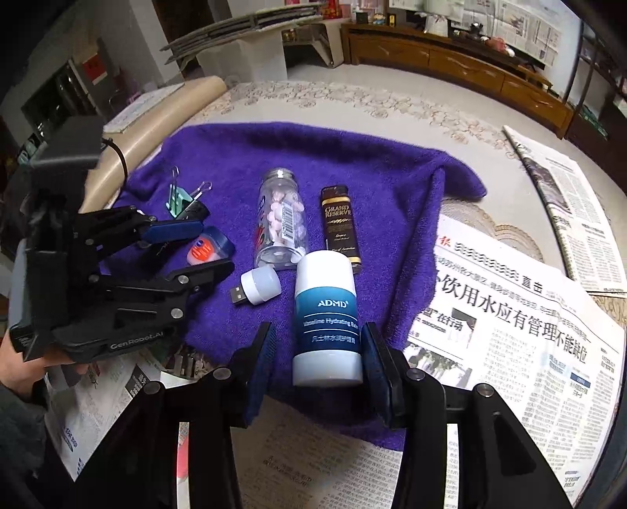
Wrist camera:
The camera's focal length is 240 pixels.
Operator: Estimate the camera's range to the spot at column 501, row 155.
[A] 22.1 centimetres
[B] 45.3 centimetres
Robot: A
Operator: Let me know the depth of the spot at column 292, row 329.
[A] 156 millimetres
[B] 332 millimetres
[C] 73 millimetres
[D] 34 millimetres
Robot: A
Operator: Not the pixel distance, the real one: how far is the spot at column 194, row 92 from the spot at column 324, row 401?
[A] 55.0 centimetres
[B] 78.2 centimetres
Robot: A
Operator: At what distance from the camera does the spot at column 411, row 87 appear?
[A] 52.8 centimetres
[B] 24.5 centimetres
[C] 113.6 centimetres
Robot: C
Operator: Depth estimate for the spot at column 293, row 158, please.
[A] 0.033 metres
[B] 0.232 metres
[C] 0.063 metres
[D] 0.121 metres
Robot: B
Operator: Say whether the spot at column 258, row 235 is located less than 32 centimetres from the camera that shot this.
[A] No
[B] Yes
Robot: B
